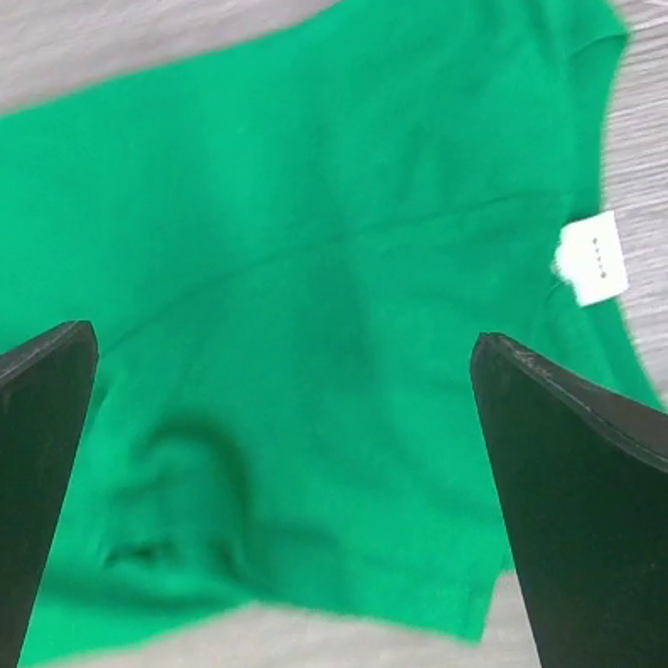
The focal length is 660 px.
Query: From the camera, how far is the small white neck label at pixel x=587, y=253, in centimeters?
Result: 23.7 cm or so.
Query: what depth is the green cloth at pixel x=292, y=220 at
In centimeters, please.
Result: The camera is 25.1 cm from the green cloth at pixel x=292, y=220.
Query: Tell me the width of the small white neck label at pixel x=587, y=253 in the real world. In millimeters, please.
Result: Best guess: 24 mm.
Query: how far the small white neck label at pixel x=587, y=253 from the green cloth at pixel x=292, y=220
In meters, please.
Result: Roughly 0.108 m in a straight line.
